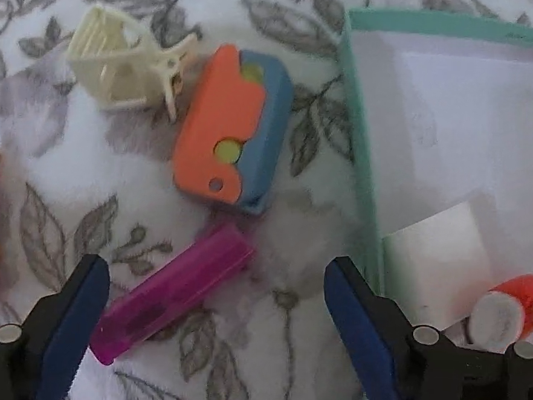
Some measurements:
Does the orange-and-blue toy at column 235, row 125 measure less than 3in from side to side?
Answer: Yes
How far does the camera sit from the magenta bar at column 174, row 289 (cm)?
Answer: Close to 14.1cm.
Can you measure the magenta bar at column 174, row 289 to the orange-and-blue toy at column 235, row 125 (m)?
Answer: That's roughly 0.070m.
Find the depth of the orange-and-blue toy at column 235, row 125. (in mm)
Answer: It's about 151mm away.
